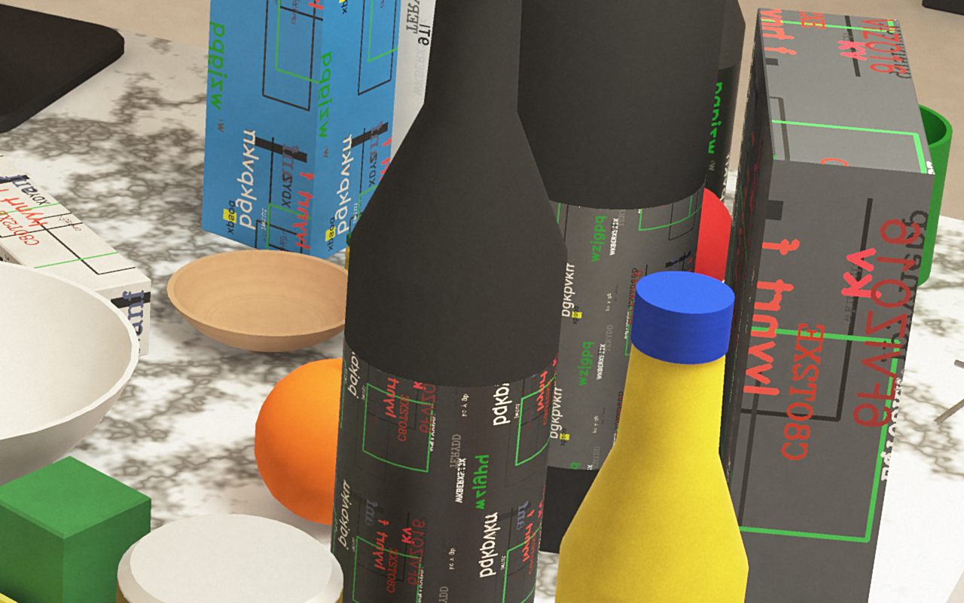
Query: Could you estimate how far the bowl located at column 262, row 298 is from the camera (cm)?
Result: 138 cm
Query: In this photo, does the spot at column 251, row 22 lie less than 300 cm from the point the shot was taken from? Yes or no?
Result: Yes
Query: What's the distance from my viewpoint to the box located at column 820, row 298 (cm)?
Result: 108 cm
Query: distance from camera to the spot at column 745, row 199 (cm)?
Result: 118 cm
